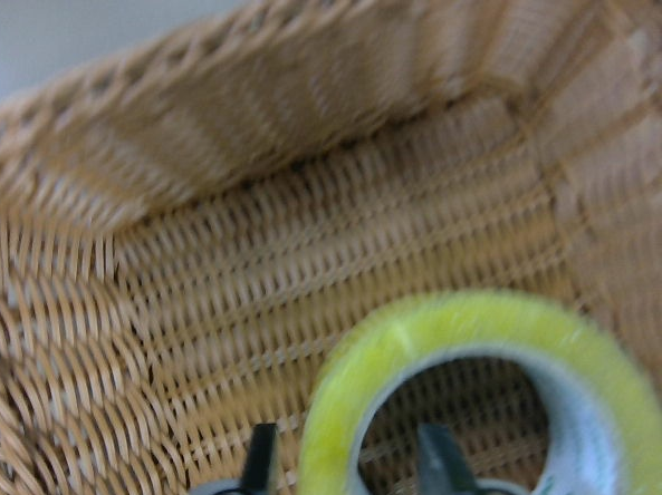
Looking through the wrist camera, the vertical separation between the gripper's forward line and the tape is 12 mm up.
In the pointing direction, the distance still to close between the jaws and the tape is 16 mm.
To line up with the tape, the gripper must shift right.
